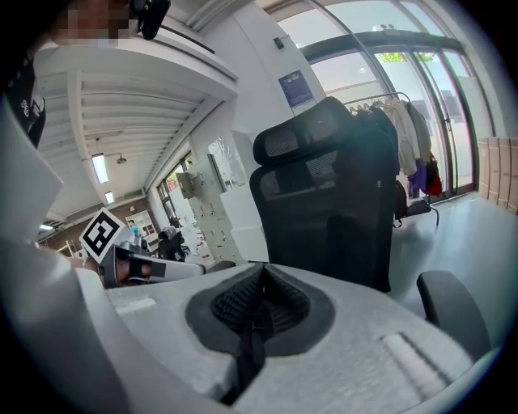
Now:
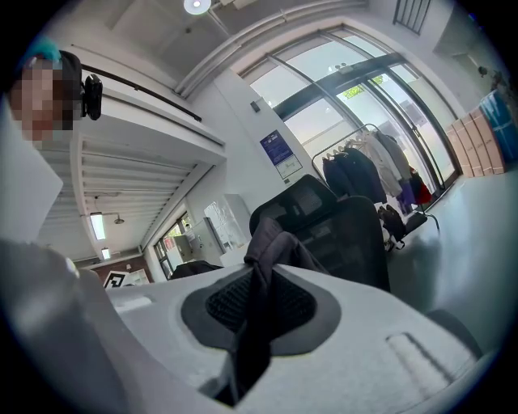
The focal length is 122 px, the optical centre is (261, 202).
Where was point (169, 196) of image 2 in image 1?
[173, 133]
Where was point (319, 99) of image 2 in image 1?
[354, 51]
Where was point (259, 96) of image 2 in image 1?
[285, 33]
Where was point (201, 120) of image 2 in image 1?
[214, 53]
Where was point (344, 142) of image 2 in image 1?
[371, 101]
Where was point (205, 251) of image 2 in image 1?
[206, 188]
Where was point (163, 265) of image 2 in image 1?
[165, 206]
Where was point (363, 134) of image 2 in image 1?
[393, 100]
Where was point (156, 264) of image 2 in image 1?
[159, 206]
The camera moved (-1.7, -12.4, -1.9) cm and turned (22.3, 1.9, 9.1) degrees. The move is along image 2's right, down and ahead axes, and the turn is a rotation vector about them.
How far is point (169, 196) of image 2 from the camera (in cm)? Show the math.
Same point in image 1: (173, 133)
Lens distortion: too large to triangulate
Estimated depth ≈ 239.4 cm
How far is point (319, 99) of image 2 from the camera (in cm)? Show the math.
Same point in image 1: (354, 51)
Lens distortion: too large to triangulate
Estimated depth ≈ 160.3 cm
